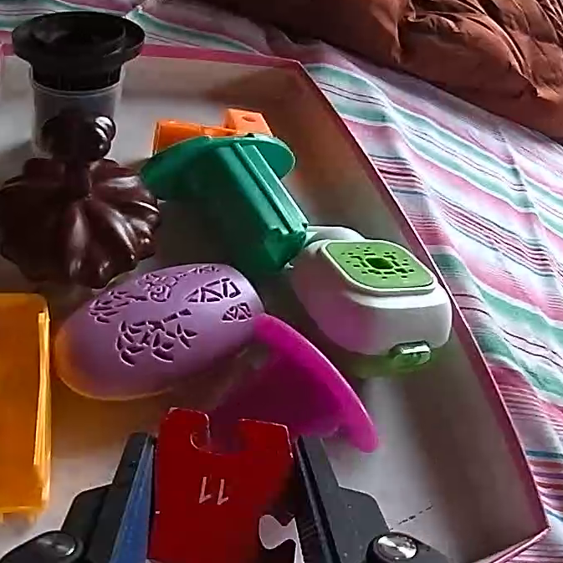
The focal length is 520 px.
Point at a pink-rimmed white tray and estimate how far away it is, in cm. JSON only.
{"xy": [449, 453], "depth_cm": 18.8}
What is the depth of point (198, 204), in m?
0.217
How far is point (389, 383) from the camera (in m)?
0.203
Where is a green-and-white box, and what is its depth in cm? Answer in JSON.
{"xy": [373, 298], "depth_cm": 16.3}
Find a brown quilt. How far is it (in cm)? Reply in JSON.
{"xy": [461, 22], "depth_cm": 41.2}
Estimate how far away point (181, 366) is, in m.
0.157
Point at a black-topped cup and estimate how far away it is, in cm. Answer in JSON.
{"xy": [78, 63], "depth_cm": 18.4}
